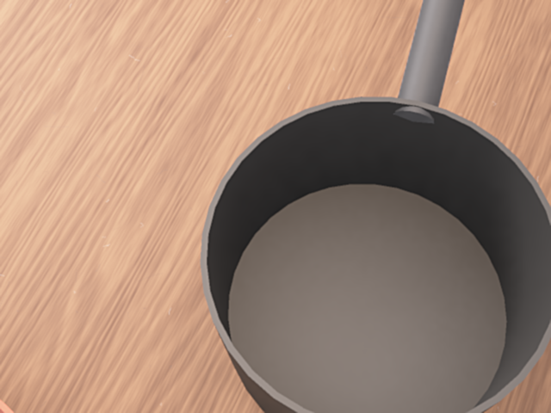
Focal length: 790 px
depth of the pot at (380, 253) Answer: 46.6 cm
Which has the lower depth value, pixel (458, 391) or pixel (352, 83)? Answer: Pixel (458, 391)
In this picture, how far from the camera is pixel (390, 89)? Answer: 51.8 cm
